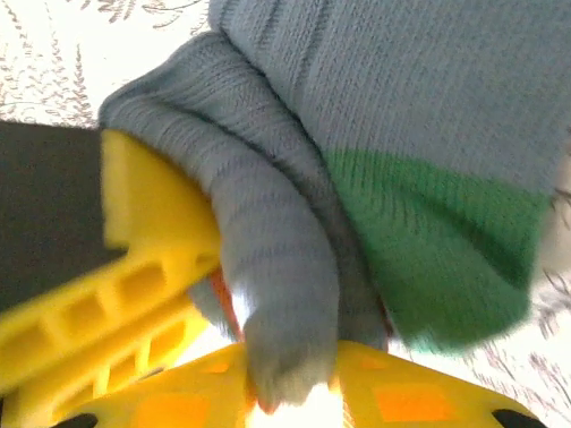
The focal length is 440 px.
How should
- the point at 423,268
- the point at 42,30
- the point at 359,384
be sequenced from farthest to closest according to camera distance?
the point at 42,30 > the point at 423,268 > the point at 359,384

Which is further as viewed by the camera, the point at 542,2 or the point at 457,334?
the point at 457,334

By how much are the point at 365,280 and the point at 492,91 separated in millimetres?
49

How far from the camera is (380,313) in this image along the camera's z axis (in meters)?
0.106

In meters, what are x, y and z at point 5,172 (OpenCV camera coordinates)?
(-0.057, -0.008, 0.089)

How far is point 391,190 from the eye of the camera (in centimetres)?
9.5

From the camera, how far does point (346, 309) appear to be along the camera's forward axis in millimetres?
102

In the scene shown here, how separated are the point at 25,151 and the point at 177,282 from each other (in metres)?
0.043

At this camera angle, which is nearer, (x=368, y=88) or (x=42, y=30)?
(x=368, y=88)

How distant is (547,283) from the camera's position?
0.091 metres

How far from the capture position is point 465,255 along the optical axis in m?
0.092

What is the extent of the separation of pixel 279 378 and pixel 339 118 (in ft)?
0.179

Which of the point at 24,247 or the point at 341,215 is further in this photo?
the point at 341,215

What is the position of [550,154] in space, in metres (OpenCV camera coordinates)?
(0.050, -0.011, 0.082)

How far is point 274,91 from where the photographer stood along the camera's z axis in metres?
0.103

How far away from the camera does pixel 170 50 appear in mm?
139

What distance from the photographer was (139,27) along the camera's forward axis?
0.476 feet

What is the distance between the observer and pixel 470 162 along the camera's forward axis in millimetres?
88

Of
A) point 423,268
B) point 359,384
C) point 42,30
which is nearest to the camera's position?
point 359,384

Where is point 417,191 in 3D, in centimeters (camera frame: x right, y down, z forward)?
(2.8, -0.5, 9.4)

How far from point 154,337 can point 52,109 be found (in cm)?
14.2

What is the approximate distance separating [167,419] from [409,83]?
7.6cm

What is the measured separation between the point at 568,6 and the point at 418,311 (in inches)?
2.62
